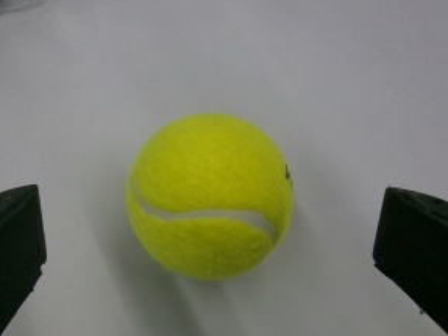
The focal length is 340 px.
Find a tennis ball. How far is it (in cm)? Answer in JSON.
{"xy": [209, 183], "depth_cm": 10.8}
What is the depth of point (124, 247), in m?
0.165
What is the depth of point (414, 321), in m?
0.157
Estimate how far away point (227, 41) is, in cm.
21.5
